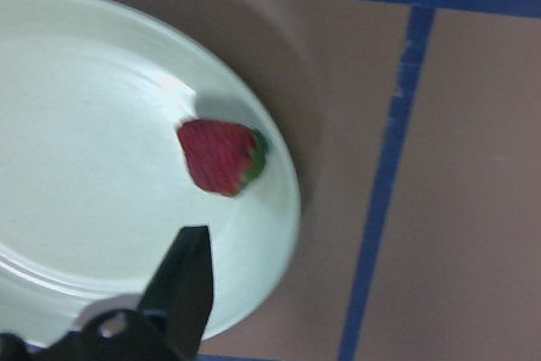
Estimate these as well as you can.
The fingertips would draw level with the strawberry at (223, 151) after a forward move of 2.5 inches.
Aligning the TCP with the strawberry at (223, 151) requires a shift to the left.
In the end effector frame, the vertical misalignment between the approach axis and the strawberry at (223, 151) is 0.2 inches up.
